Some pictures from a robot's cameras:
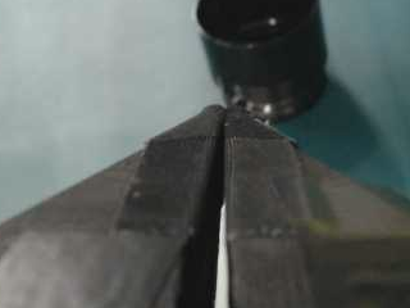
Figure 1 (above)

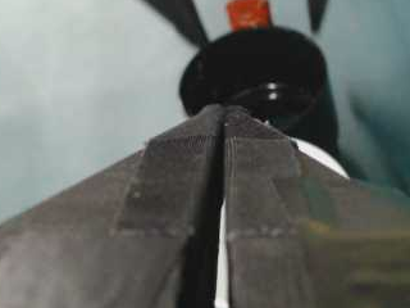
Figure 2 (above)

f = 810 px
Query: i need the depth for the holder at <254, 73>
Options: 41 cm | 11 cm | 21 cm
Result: 41 cm
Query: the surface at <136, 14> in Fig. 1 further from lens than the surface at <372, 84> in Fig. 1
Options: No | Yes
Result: Yes
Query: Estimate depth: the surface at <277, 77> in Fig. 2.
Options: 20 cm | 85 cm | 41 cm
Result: 41 cm
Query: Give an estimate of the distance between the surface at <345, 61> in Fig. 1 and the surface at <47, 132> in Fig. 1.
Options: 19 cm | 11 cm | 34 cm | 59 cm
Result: 19 cm
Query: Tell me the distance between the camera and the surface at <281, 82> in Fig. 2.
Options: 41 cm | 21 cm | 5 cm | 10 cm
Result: 41 cm
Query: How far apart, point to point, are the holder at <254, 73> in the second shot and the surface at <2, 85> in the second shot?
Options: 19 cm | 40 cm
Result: 19 cm
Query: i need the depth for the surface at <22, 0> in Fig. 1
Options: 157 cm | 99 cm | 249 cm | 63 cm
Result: 63 cm
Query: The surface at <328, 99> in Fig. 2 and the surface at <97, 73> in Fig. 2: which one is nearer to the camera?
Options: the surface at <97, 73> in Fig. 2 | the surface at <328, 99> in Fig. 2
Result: the surface at <328, 99> in Fig. 2
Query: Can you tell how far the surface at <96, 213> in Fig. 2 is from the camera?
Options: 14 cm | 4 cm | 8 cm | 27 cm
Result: 8 cm
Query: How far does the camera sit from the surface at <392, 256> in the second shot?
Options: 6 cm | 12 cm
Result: 6 cm
